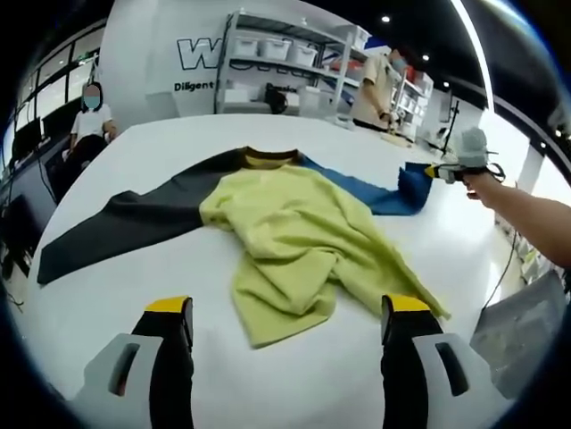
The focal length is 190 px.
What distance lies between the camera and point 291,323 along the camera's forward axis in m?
0.15

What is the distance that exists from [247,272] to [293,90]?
9.702 ft

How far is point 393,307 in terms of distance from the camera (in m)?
0.09

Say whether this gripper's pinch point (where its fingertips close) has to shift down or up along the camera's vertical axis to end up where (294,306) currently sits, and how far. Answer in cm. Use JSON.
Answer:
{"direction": "down", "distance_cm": 2.8}

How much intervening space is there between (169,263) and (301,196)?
0.688 feet

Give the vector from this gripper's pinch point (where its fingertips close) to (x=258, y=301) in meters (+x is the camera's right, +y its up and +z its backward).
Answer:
(-0.026, -0.028, -0.033)

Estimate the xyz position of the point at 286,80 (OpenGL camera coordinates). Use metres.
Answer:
(-0.048, 1.957, -2.285)

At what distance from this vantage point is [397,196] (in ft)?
1.27

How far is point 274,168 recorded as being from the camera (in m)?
0.37

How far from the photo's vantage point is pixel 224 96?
1.57 meters

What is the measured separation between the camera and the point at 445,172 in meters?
0.29

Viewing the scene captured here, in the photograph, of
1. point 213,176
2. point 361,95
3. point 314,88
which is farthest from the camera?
point 314,88

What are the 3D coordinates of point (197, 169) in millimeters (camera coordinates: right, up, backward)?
(-162, 79, -297)

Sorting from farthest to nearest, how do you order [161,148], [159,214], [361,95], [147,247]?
[361,95] > [161,148] > [159,214] > [147,247]

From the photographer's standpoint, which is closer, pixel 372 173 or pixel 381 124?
pixel 372 173

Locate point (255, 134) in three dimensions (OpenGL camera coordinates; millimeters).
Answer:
(-114, 263, -580)

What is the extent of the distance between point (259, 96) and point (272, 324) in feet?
8.55

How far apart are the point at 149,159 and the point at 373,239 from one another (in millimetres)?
486

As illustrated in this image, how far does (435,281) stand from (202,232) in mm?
329

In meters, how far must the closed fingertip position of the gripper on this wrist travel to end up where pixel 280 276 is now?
0.05

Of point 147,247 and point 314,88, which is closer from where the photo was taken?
point 147,247

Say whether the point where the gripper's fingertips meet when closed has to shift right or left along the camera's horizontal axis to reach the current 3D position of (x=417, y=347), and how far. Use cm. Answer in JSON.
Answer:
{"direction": "right", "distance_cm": 5.5}

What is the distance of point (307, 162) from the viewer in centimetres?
41.5

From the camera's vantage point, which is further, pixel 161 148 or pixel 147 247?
pixel 161 148

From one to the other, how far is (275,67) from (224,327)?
9.552ft

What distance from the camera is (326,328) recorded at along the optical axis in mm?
148

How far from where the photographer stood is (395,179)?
48.7cm
